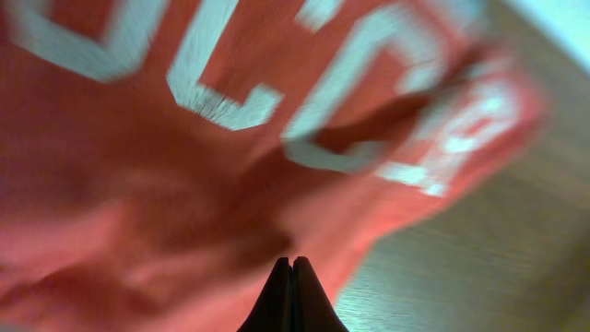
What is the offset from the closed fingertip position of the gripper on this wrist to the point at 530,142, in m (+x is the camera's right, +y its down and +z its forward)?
(0.266, -0.061, 0.238)

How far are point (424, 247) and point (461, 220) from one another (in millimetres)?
53

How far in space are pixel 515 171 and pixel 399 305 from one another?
0.199 meters

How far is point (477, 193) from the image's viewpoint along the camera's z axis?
0.316 meters

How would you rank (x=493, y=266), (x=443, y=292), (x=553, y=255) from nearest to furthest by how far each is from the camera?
(x=443, y=292) < (x=493, y=266) < (x=553, y=255)

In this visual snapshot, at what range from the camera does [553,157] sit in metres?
0.353

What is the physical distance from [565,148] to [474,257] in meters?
0.180

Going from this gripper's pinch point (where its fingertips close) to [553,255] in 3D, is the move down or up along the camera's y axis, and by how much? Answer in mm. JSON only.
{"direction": "down", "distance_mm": 83}

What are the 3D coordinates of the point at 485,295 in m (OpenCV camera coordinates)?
(0.224, 0.152, 0.349)

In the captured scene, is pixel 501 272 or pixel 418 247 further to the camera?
pixel 501 272

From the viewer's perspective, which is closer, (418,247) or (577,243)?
(418,247)

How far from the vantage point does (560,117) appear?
1.135 feet

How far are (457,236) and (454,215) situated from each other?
26 mm

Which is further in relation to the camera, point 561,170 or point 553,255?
point 553,255

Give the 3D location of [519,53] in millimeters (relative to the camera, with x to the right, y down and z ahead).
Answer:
(231, -116, 305)

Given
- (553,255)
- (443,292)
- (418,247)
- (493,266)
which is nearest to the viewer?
(418,247)

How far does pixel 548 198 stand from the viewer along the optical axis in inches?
14.32

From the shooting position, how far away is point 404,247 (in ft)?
0.954

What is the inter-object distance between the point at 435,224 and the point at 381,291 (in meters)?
0.087

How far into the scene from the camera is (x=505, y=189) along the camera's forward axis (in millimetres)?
331

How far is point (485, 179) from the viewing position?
317 mm

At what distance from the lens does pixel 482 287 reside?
345mm

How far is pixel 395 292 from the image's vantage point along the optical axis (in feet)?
0.971

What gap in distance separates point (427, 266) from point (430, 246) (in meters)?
0.021

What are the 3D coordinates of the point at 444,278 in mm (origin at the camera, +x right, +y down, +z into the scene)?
(161, 120, 319)

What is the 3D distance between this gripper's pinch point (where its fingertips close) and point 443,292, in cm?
29.8
